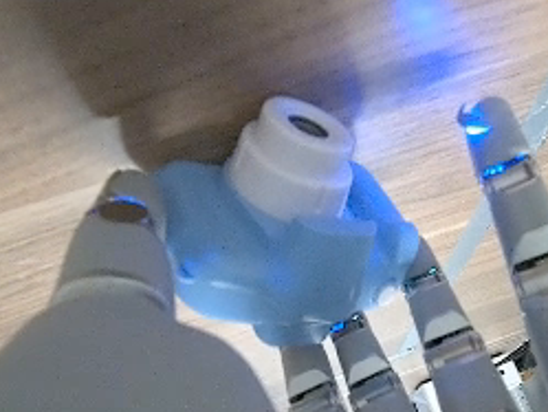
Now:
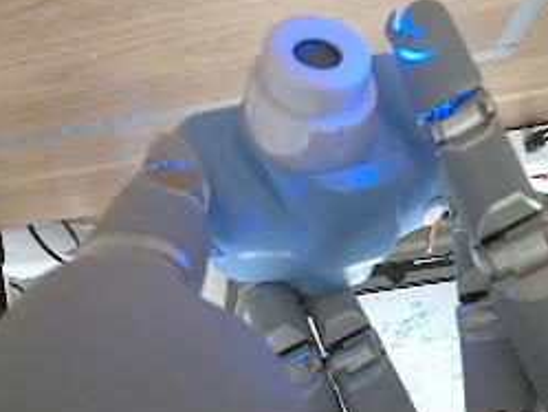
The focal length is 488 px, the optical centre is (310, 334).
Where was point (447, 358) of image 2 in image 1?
out of view
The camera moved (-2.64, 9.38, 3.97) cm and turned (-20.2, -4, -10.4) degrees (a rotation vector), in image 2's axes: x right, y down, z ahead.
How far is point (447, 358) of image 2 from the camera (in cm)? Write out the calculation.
In image 1: out of view, so can't triangulate
Estimated depth ≈ 218.4 cm
